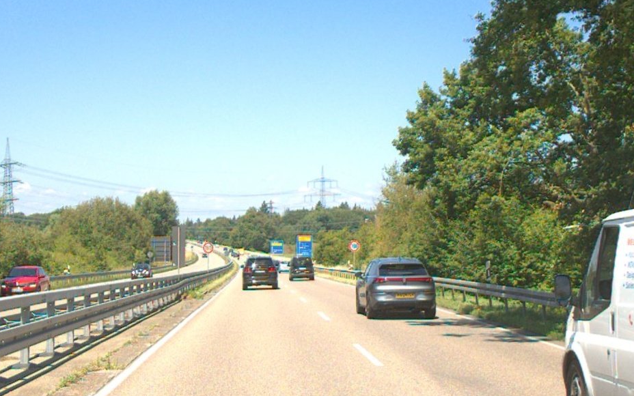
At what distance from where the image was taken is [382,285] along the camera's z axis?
27339mm

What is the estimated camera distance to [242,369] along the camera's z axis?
15.4 m

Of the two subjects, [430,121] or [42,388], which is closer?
[42,388]

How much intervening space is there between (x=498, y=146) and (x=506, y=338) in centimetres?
2801

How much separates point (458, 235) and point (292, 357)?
1292 inches

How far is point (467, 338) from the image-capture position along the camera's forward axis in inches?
838

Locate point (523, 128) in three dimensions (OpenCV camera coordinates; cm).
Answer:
(964, -310, 5199)

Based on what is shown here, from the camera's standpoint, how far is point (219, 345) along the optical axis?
1962 centimetres

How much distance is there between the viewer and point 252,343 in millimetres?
20237

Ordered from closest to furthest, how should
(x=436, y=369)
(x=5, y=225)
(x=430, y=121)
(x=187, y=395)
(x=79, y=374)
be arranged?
(x=187, y=395) < (x=79, y=374) < (x=436, y=369) < (x=430, y=121) < (x=5, y=225)

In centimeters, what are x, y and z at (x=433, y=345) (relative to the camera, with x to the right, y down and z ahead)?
(207, 251, 1962)

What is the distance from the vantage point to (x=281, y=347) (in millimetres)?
19220

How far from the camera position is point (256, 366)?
15.8 meters

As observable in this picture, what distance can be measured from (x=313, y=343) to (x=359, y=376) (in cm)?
557

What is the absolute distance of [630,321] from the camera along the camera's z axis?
9.05m

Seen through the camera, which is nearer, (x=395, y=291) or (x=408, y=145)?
(x=395, y=291)

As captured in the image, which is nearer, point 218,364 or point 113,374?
point 113,374

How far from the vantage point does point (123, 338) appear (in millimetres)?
21551

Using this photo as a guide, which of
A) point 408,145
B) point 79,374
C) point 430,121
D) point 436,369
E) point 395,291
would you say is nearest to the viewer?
point 79,374

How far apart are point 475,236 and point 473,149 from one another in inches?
200

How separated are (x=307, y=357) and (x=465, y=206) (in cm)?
3450

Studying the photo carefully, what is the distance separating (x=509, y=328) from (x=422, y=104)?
33.2 meters

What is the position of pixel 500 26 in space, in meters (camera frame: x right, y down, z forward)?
(4.71, -4.19, 28.84)
